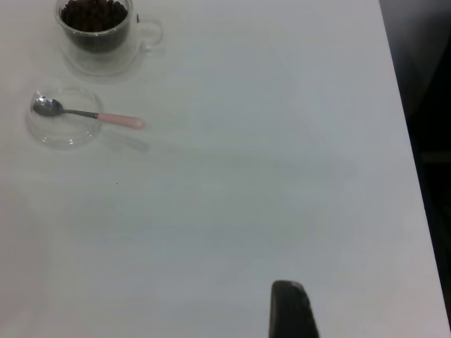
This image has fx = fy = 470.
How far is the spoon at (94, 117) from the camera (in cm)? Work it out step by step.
Actual size ≈ 12.9 cm
Edges: (34, 103), (140, 128)
Size in pixels = √((140 - 34)² + (128 - 103)²) = 109 px
Depth = focal length × actual size / size in pixels = 470 × 12.9 / 109 = 55.6 cm
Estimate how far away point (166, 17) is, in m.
0.647
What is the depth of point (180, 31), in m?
0.635
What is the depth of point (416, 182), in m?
0.541
